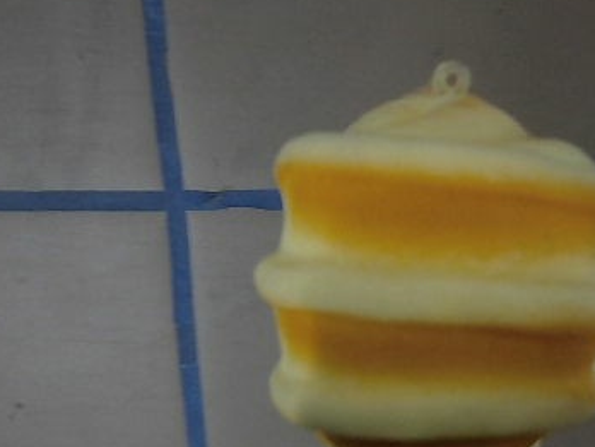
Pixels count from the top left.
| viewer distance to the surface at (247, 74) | 0.355 m. |
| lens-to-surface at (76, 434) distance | 0.429 m. |
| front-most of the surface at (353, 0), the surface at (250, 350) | The surface at (353, 0). |
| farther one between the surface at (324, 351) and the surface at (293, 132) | The surface at (293, 132). |
